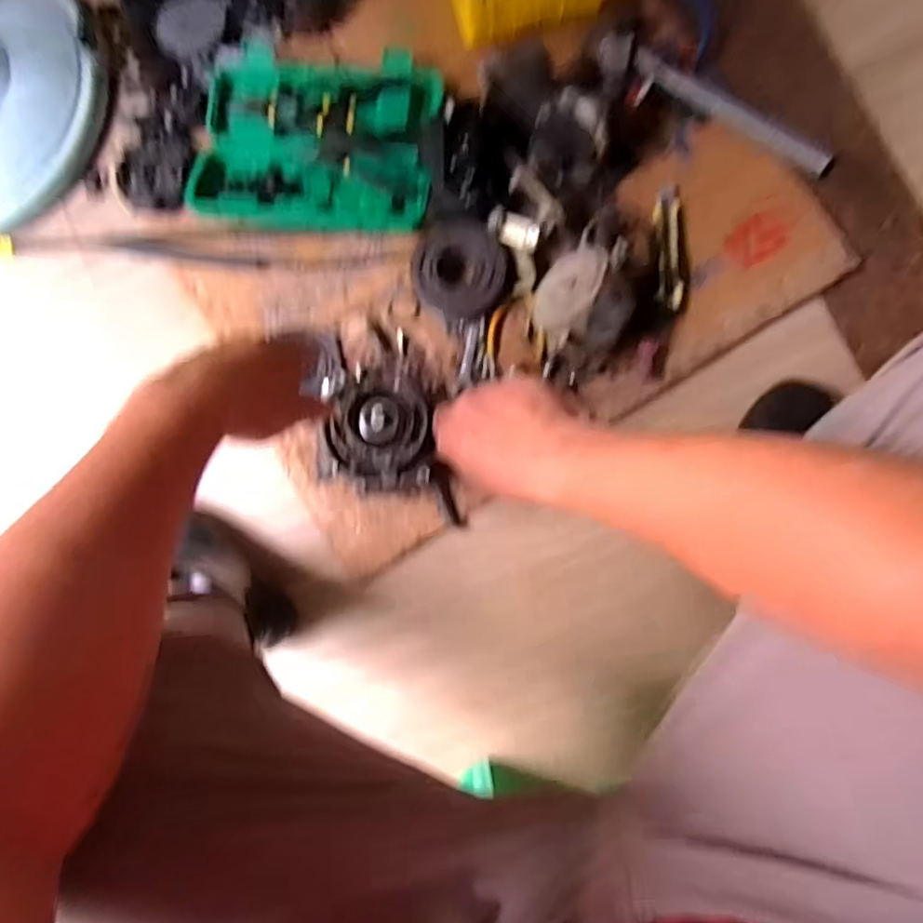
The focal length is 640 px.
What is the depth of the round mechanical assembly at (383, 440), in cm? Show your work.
Edge pixels: (319, 434), (433, 435)
Actual span: about 10.8 cm
Span in pixels = sqrt((433 - 319)^2 + (435 - 434)^2) = 114 px
Distance from the camera = focal length * actual span / span in pixels = 640 * 10.8 / 114 = 60.6 cm
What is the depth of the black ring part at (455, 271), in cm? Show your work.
Edge pixels: (456, 220), (456, 324)
Actual span: about 12.3 cm
Span in pixels = 324 - 220 = 104 px
Distance from the camera = focal length * actual span / span in pixels = 640 * 12.3 / 104 = 75.7 cm
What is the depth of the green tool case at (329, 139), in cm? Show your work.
Edge pixels: (193, 164), (443, 164)
Actual span: about 31.0 cm
Span in pixels = 443 - 193 = 250 px
Distance from the camera = focal length * actual span / span in pixels = 640 * 31.0 / 250 = 79.4 cm
